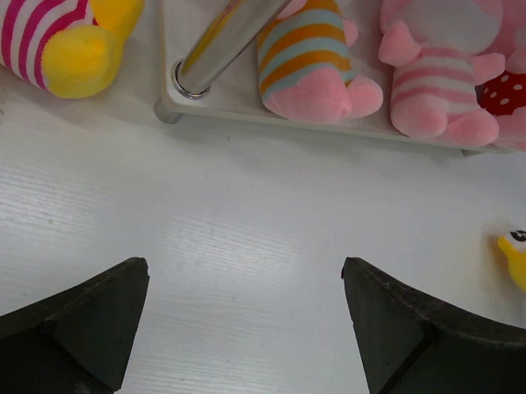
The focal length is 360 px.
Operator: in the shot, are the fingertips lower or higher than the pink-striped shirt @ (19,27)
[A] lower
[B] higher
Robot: A
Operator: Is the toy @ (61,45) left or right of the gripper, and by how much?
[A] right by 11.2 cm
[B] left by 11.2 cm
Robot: B
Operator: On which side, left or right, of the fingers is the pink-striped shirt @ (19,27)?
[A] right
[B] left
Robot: B
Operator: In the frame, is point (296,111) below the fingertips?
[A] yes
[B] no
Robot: B
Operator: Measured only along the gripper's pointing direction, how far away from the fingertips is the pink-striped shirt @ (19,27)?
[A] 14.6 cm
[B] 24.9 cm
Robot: A
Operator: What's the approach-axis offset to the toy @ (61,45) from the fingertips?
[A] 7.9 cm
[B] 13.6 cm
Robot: B
